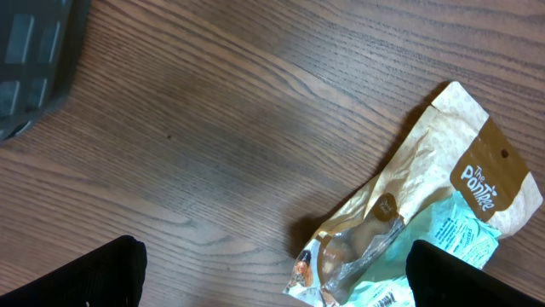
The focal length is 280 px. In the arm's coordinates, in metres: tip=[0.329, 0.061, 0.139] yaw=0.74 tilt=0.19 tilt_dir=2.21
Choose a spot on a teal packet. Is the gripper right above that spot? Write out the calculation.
Teal packet: at (447, 225)
Going straight down, the gripper lands at: (268, 149)
Offset right in the picture ~ 0.129 m
Offset up in the picture ~ -0.042 m
Picture right, in the arm's axes = (cos(yaw), sin(yaw)) = (cos(0.74), sin(0.74)) = (0.738, 0.674)
Picture up, in the arm's axes = (-sin(yaw), cos(yaw)) = (-0.674, 0.738)
Move = offset right * picture right + offset up * picture up = 0.129 * (0.738, 0.674) + (-0.042) * (-0.674, 0.738) = (0.124, 0.056) m
Target = tip + move = (0.329, 0.061) + (0.124, 0.056) = (0.453, 0.117) m
Length of the move = sqrt(0.124**2 + 0.056**2) = 0.136 m
Lined up (within 0.02 m)? 0.136 >= 0.02, so no
